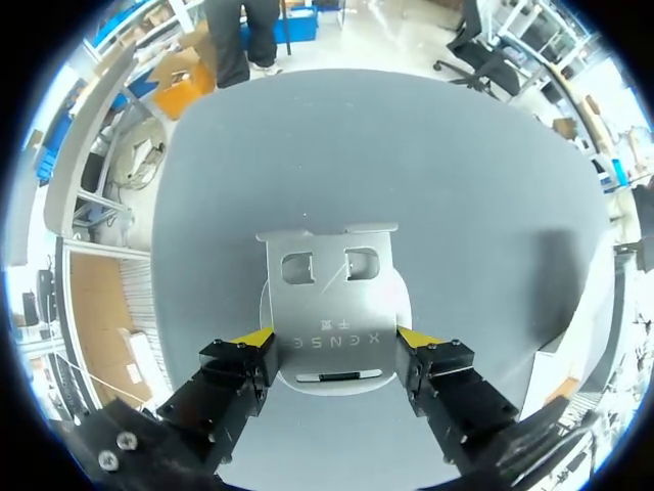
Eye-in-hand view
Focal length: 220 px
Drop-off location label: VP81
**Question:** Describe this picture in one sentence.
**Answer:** A fisheye view shows two black gripper fingers with yellow tips on either side of a silver metal piece over a grey tabletop, with a cluttered workspace around it.

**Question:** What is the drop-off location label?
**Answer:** The drop-off location label is VP81.

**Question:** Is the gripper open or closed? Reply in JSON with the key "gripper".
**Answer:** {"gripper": "open"}

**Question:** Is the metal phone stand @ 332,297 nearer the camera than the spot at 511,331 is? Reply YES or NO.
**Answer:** YES

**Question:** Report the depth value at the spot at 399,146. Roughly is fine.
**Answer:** 22 cm

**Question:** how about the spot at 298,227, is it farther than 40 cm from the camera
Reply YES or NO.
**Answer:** NO

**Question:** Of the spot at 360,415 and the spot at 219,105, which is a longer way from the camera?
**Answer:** the spot at 219,105

